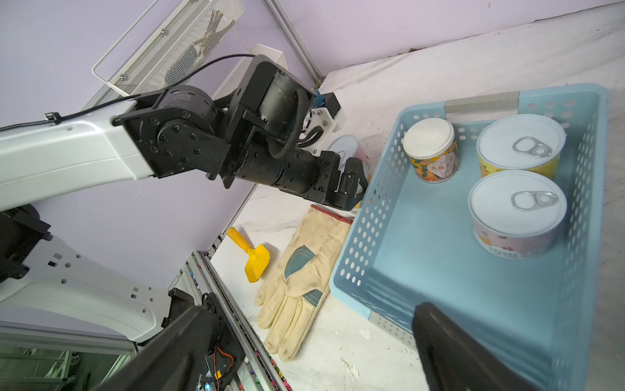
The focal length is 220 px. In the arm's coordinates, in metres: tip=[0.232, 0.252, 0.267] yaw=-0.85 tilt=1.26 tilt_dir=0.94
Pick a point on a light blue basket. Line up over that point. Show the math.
Light blue basket: pixel (521, 304)
Spot straight below the gripper: (436, 370)
Error right in the picture ≈ 0.103 m
Error up in the picture ≈ 0.048 m
Picture right, in the arm's axes = (cos(yaw), sin(yaw)) = (cos(-0.85), sin(-0.85)) = (0.660, -0.751)
Picture up, in the arm's axes = (-sin(yaw), cos(yaw)) = (0.751, 0.660)
Move = error right · picture right + error up · picture up = 0.103 · (0.660, -0.751) + 0.048 · (0.751, 0.660) = (0.104, -0.046) m
New position = tip + move = (0.232, 0.252) + (0.104, -0.046) = (0.336, 0.206) m
Length of the move = √(0.104² + (-0.046)²) = 0.114 m
Already lined up (within 0.02 m)? 0.114 ≥ 0.02, so no
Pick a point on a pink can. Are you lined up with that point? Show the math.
Pink can: pixel (517, 202)
Spot straight below the gripper: (436, 370)
Error right in the picture ≈ 0.136 m
Error up in the picture ≈ 0.120 m
Picture right, in the arm's axes = (cos(yaw), sin(yaw)) = (cos(-0.85), sin(-0.85)) = (0.660, -0.751)
Picture up, in the arm's axes = (-sin(yaw), cos(yaw)) = (0.751, 0.660)
Move = error right · picture right + error up · picture up = 0.136 · (0.660, -0.751) + 0.120 · (0.751, 0.660) = (0.180, -0.023) m
New position = tip + move = (0.232, 0.252) + (0.180, -0.023) = (0.412, 0.229) m
Length of the move = √(0.180² + (-0.023)²) = 0.181 m
Lined up (within 0.02 m)? 0.181 ≥ 0.02, so no
